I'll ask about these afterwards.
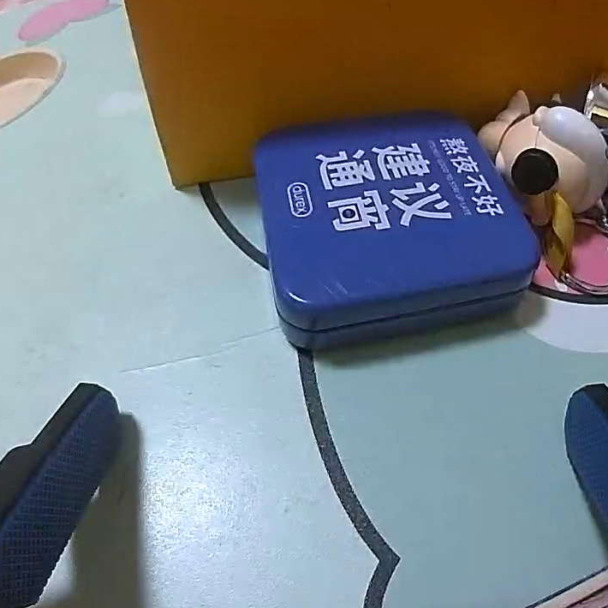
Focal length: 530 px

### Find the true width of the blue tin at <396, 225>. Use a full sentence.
The physical width of the blue tin at <396, 225> comes out to 6.4 centimetres.

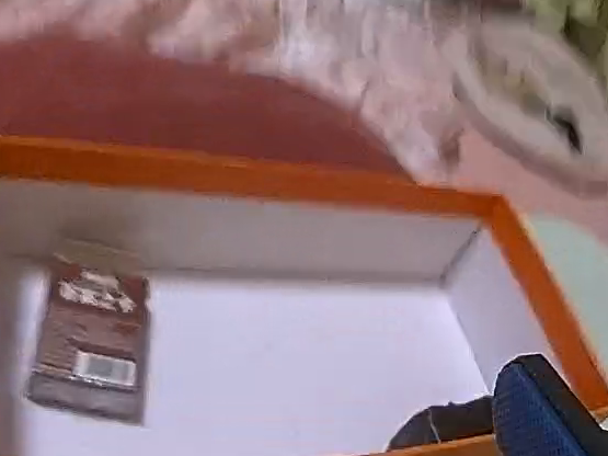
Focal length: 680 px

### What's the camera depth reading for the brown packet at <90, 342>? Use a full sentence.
The brown packet at <90, 342> has a depth from the camera of 24.4 centimetres.

